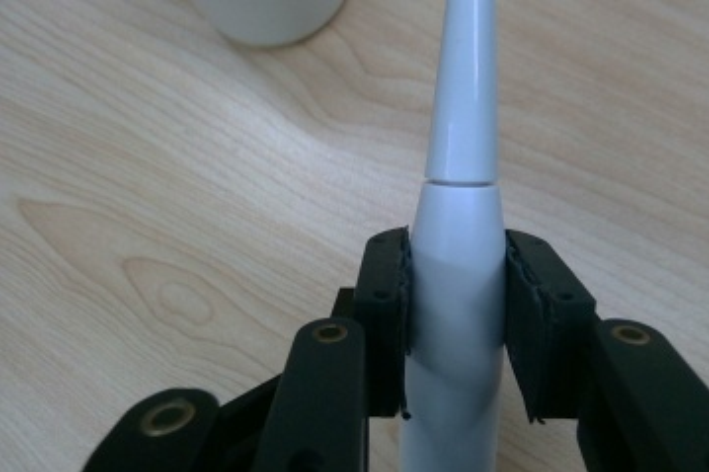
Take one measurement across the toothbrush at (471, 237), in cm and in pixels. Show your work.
Physical span ≈ 1.9 cm
Endpoints: (414, 234), (504, 240)
Apparent span = √((504 - 414)² + (240 - 234)²) = 90 px
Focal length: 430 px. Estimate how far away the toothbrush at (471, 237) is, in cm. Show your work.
Depth = focal length · physical span / apparent span = 430 · 1.9 / 90 = 9.1 cm
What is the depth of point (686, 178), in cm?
16.4
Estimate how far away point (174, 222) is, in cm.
17.6
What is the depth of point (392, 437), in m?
0.153
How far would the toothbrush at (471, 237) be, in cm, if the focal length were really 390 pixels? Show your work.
Depth = focal length · physical span / apparent span = 390 · 1.9 / 90 = 8.2 cm
